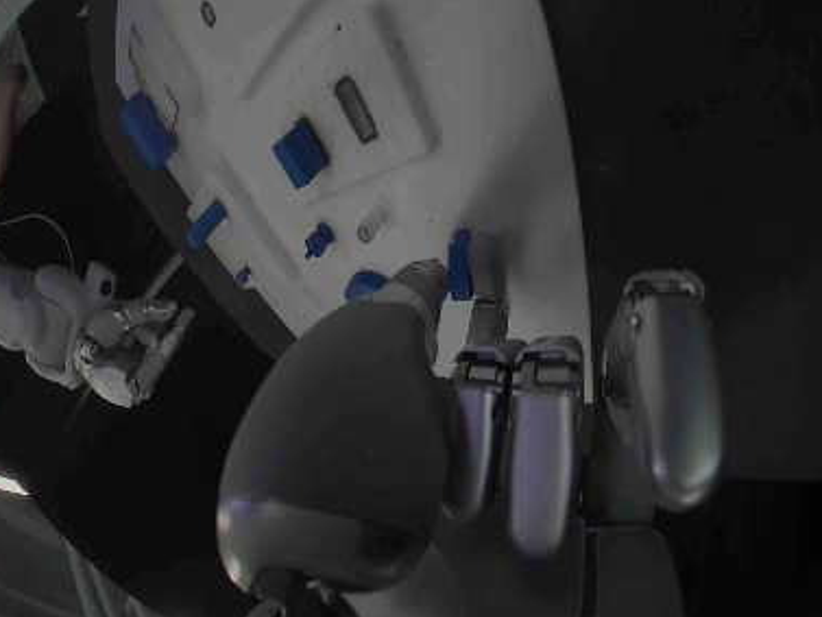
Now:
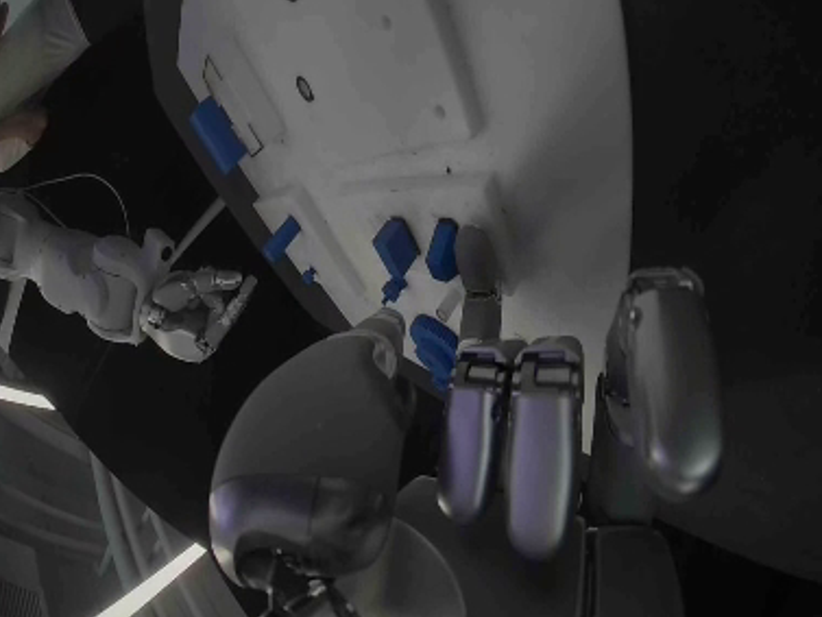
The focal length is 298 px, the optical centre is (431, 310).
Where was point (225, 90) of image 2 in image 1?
[146, 57]
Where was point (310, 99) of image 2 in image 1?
[213, 22]
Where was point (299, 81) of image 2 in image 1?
[204, 8]
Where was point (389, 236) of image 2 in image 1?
[288, 136]
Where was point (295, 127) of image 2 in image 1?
[208, 80]
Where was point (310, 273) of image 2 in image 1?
[244, 275]
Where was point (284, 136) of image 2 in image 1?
[202, 101]
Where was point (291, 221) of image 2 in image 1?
[215, 205]
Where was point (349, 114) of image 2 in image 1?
[245, 14]
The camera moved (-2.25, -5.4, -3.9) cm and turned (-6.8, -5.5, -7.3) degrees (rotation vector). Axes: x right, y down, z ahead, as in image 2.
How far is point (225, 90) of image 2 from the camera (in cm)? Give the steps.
Match in image 1: (146, 57)
Lens distortion: too large to triangulate
Estimated depth: about 15.7 cm
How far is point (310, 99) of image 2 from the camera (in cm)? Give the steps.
Match in image 1: (213, 22)
Lens distortion: too large to triangulate
Estimated depth: about 13.3 cm
